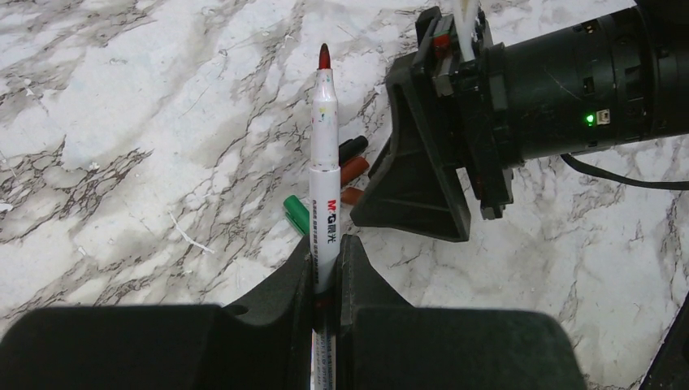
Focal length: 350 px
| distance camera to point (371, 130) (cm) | 29.3 |
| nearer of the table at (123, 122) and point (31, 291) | point (31, 291) |
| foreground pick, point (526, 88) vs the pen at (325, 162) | pen at (325, 162) |
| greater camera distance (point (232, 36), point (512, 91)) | point (232, 36) |
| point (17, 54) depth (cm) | 25.8 |
